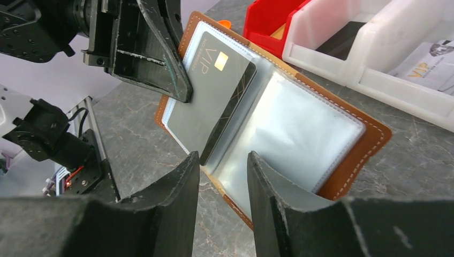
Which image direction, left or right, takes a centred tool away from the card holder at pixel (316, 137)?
left

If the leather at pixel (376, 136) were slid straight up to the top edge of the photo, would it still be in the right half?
yes

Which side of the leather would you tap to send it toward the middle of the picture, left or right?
right

